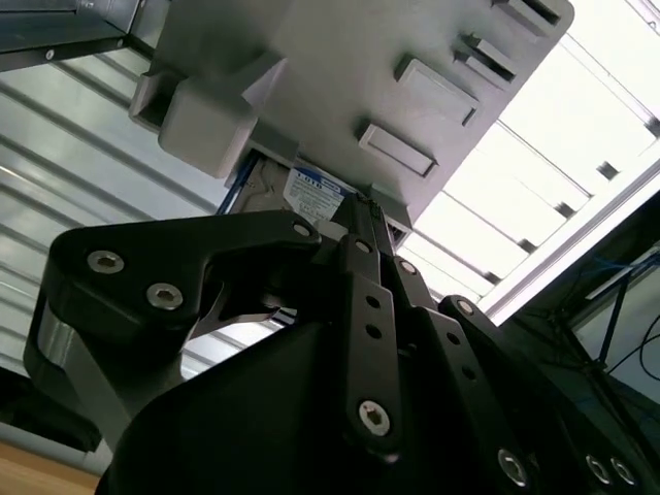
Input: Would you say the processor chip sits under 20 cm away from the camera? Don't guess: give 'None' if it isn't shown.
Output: None
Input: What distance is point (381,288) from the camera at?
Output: About 10.2 cm
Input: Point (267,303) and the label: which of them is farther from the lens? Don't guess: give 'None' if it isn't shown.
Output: The label
